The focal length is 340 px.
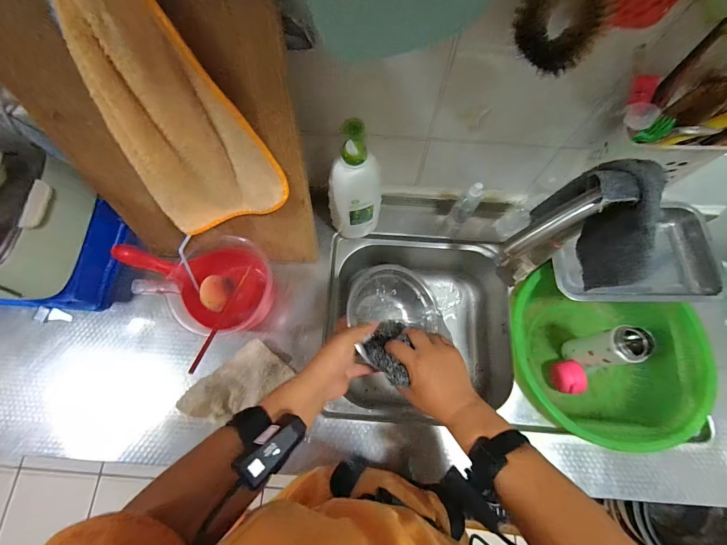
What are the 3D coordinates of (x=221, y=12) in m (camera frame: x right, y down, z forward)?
(-0.135, -0.247, 0.320)

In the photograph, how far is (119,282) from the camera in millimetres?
688

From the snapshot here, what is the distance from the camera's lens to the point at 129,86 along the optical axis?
1.089 ft

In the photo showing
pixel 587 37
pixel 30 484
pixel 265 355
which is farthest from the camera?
pixel 30 484

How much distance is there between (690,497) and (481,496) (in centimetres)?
49.5

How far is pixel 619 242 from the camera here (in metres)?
0.36

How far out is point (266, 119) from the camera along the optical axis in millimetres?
414

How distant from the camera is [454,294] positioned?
0.84 metres

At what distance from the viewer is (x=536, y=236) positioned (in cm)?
35.8

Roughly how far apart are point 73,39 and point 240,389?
50.6cm

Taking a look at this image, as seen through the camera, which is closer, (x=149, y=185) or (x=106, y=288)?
(x=149, y=185)

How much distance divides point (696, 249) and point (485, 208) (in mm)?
396

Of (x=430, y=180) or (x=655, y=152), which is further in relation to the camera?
(x=430, y=180)

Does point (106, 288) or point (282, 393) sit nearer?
point (282, 393)

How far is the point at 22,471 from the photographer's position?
1290 millimetres

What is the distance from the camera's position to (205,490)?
31.7 cm

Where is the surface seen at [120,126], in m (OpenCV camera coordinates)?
(-0.264, -0.158, 0.366)

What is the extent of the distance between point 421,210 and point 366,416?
16.76 inches

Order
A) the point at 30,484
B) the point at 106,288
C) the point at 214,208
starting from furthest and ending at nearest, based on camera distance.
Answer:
the point at 30,484 → the point at 106,288 → the point at 214,208

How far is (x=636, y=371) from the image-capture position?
0.71m

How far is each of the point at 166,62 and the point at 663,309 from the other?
90.7 centimetres

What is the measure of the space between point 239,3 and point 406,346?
0.41 metres

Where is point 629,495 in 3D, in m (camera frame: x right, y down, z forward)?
(0.449, 0.376, 0.568)
